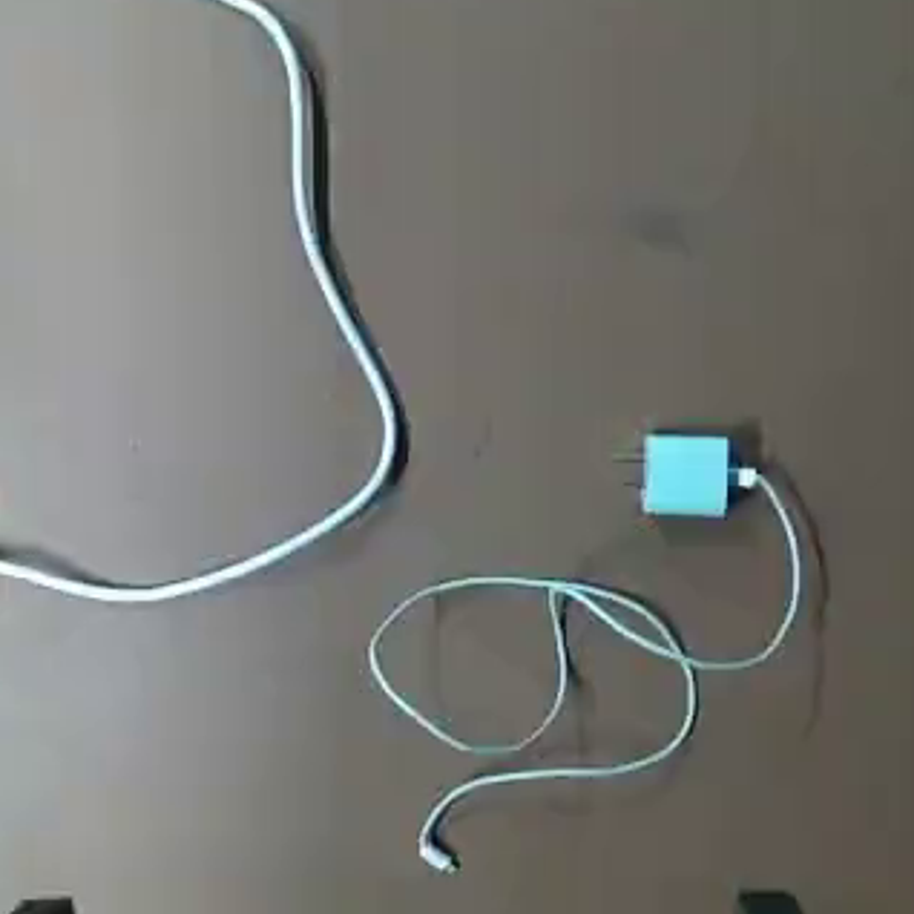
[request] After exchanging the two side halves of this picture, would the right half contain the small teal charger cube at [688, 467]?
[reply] no
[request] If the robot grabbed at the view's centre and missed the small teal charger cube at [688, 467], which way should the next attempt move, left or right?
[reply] right
